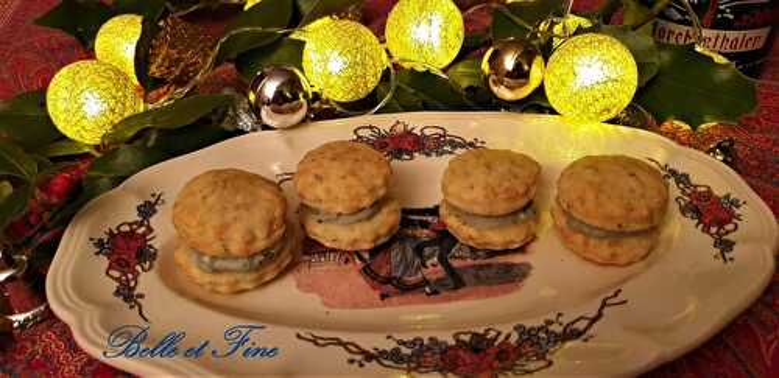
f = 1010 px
The herb macaron sandwich seen at (232, 231) is roughly 0.053 meters across.
The silver ornament ball seen at (279, 97) is roughly 0.031 meters across.
Measured across, the gold ornament ball seen at (91, 100) comes to 0.045 meters.
Lengthwise, the cream filling in macaron seen at (236, 260) comes in at around 0.038 meters.
